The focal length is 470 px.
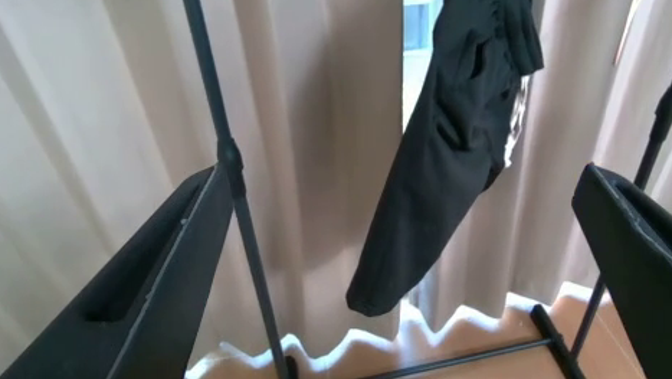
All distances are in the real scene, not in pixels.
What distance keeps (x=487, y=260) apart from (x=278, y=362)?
0.623 meters

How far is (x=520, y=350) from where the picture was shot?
4.362 feet

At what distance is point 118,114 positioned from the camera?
2.940ft

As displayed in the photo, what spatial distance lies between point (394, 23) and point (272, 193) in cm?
44.9

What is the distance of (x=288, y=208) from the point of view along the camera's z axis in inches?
41.80

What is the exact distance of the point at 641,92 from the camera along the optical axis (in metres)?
1.019

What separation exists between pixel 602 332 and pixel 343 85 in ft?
3.583

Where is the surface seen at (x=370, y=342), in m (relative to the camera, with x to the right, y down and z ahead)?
(0.107, 0.465, 1.410)

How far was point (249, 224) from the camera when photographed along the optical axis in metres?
0.791

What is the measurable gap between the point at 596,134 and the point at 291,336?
3.208ft

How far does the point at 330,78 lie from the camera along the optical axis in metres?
0.916

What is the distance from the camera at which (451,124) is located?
57.4cm

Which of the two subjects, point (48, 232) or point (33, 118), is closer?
point (33, 118)

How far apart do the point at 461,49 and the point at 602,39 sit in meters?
0.539

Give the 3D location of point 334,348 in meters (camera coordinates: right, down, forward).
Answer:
(-0.002, 0.475, 1.397)

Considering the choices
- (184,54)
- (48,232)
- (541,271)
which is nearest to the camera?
(184,54)

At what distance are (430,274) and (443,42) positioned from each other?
0.853 metres

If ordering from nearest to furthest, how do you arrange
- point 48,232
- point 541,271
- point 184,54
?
point 184,54
point 48,232
point 541,271

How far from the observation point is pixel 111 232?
3.450ft

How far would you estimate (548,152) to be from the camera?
3.581 ft

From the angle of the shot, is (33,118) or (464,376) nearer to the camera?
(33,118)

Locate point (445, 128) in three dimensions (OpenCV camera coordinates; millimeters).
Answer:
(134, -73, 568)
